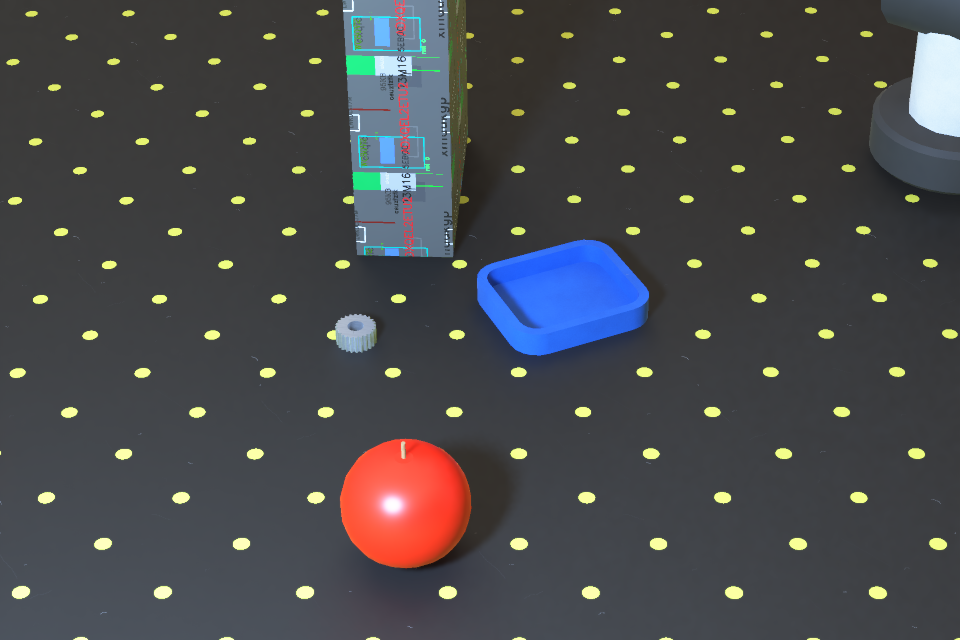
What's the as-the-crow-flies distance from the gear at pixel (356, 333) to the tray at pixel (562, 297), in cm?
14 cm
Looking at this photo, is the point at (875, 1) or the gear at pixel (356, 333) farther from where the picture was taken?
The point at (875, 1)
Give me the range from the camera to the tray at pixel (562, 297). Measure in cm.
137 cm
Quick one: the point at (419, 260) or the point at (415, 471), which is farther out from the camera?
The point at (419, 260)
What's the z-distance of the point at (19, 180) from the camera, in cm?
150 cm
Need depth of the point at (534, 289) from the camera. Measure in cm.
138 cm
